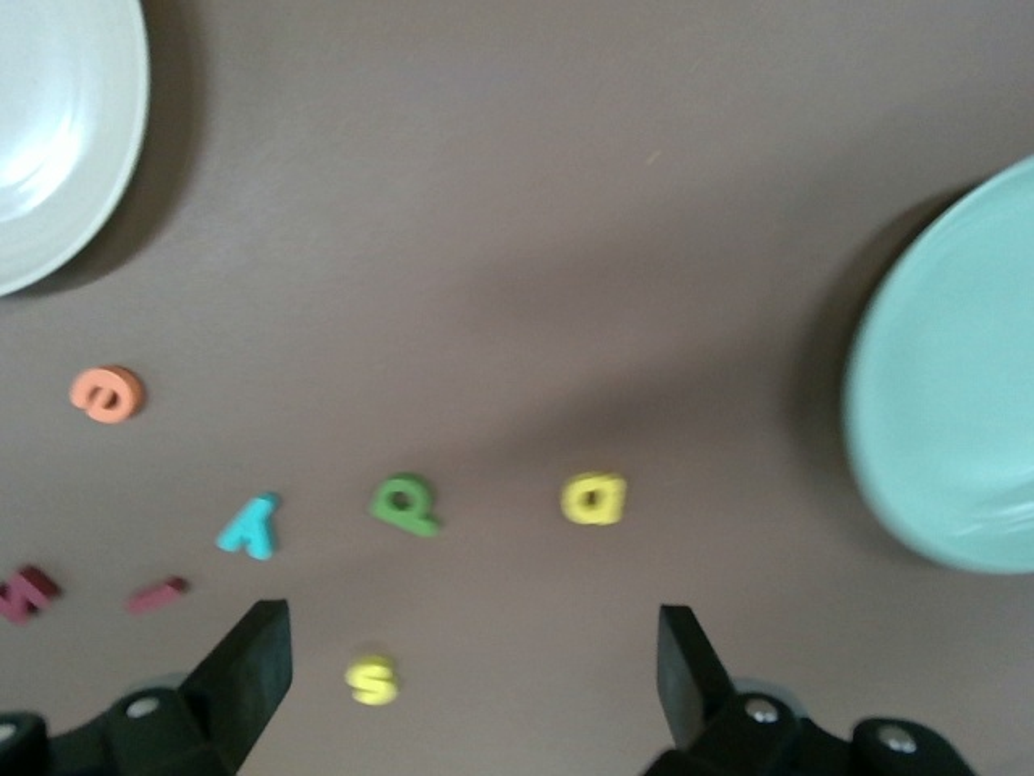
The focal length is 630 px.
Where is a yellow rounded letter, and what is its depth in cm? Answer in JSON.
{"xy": [593, 500], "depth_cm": 31.0}
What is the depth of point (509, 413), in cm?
29.9
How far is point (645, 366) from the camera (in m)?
0.296
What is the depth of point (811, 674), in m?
0.347
